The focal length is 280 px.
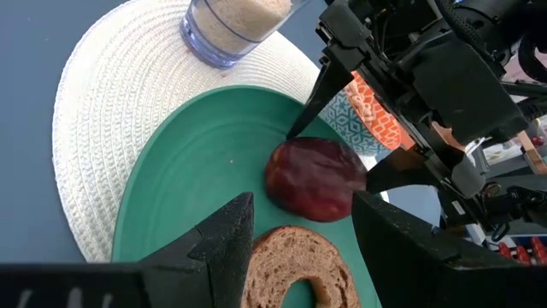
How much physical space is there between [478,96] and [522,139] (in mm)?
2547

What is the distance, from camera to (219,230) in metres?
0.07

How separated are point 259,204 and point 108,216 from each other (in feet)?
0.35

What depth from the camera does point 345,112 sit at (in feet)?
0.98

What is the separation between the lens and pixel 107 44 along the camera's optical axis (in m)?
0.19

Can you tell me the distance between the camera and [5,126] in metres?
0.14

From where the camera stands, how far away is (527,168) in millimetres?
1968

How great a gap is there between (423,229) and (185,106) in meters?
0.14

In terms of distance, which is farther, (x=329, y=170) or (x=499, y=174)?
(x=499, y=174)

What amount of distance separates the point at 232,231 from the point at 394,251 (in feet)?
0.14

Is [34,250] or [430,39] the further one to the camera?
[430,39]

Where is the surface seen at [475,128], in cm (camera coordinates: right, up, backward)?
(11.5, 1.6, -15.7)

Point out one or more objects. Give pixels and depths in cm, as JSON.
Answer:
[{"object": "dark red apple", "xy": [314, 179], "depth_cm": 20.5}, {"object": "bagel", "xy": [297, 267], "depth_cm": 18.8}]

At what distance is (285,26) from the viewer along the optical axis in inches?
15.91

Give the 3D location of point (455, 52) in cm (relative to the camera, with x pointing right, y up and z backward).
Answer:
(10.0, 5.8, -15.2)

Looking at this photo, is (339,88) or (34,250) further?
(339,88)

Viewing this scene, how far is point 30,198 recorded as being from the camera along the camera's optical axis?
13.1 cm

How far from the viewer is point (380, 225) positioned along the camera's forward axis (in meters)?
0.08
